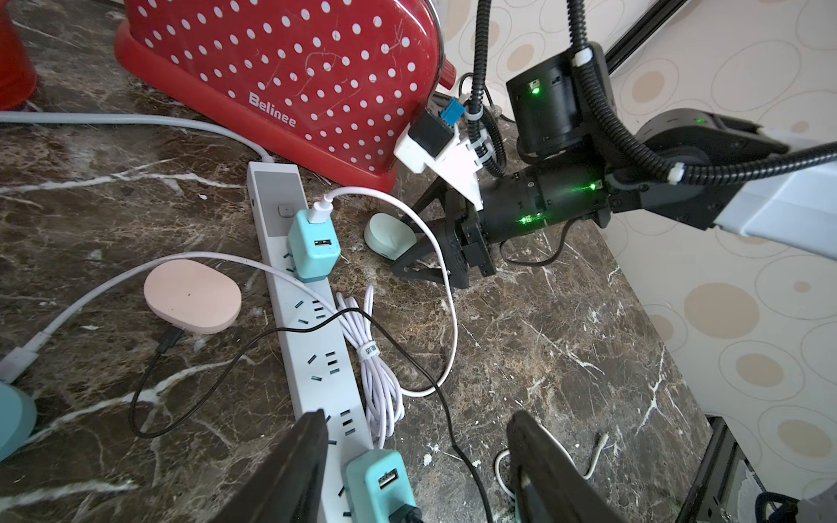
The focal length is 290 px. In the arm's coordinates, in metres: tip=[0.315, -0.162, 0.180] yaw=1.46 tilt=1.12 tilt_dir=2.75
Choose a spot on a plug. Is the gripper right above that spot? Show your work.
Plug: pixel (312, 238)
Where the gripper would land: (303, 449)
Offset right in the picture ≈ -0.033 m, ignoring height (the point only appears right of the landing spot because of the viewpoint)
Offset up in the picture ≈ 0.120 m
Picture right, in the arm's axes = (cos(yaw), sin(yaw)) = (cos(1.46), sin(1.46)) = (0.111, 0.994)
Picture up, in the arm's axes = (-sin(yaw), cos(yaw)) = (-0.994, 0.111)
Move = offset right × picture right + offset up × picture up = -0.033 × (0.111, 0.994) + 0.120 × (-0.994, 0.111) = (-0.123, -0.019) m
Target = tip + move = (0.315, -0.162) + (-0.123, -0.019) = (0.192, -0.181) m
Distance to move = √((-0.123)² + (-0.019)²) = 0.124 m
Lined up (within 0.02 m)? 0.124 ≥ 0.02, so no
